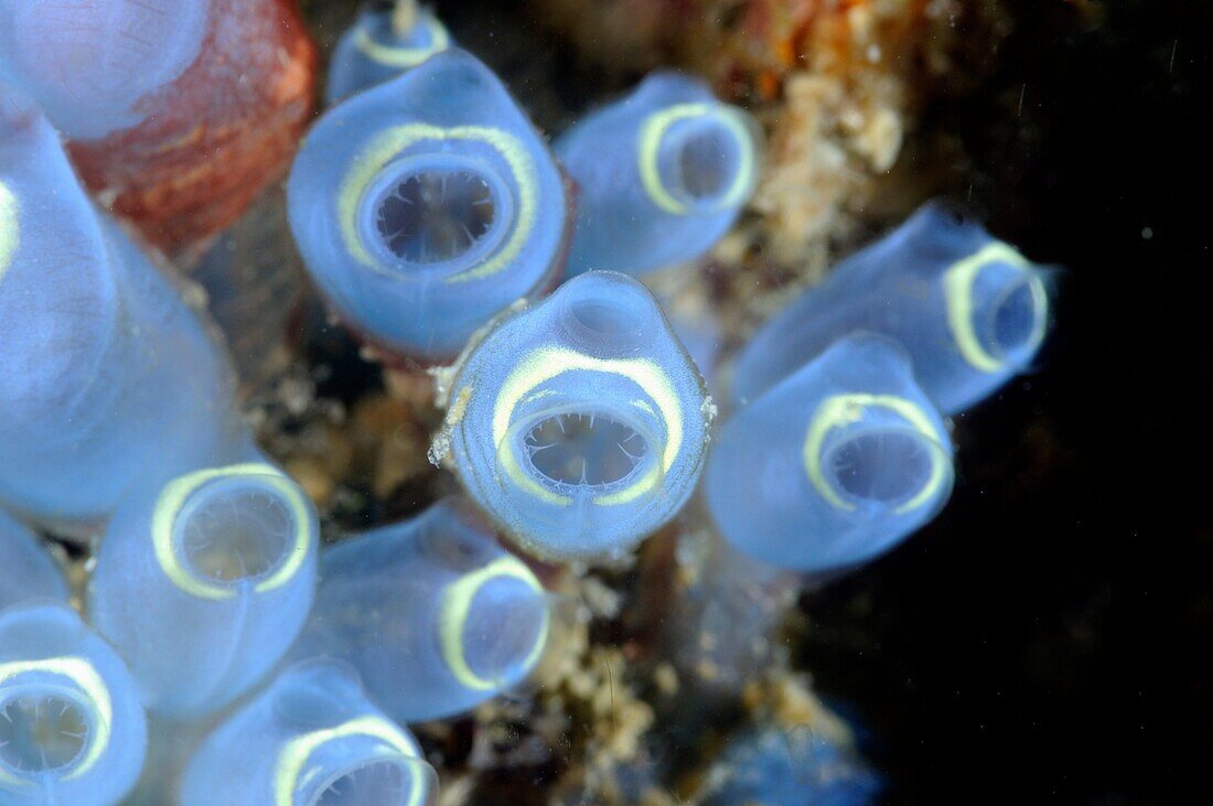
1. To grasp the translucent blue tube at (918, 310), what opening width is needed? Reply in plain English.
In reality, the translucent blue tube at (918, 310) is 0.3 inches wide.
